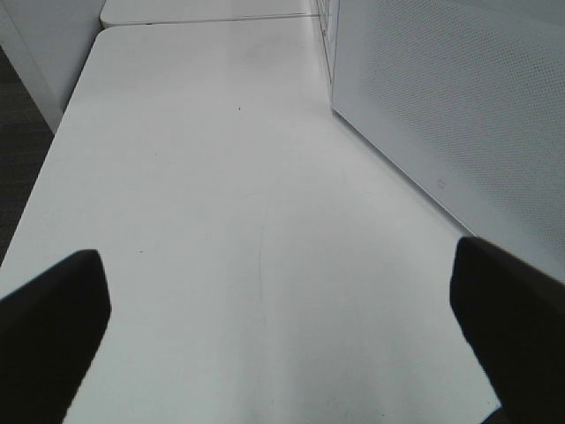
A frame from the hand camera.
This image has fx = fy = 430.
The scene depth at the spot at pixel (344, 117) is five hundred eighteen millimetres.
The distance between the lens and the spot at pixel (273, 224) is four hundred thirty-eight millimetres.
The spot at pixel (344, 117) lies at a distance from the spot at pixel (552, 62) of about two hundred sixty-two millimetres.
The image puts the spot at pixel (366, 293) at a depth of three hundred eighty-seven millimetres.
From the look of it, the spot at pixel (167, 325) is three hundred seventy-five millimetres from the camera.
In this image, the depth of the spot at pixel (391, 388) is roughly three hundred thirty-six millimetres.
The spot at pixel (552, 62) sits two hundred seventy-three millimetres from the camera.
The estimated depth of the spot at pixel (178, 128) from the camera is five hundred thirty-seven millimetres.
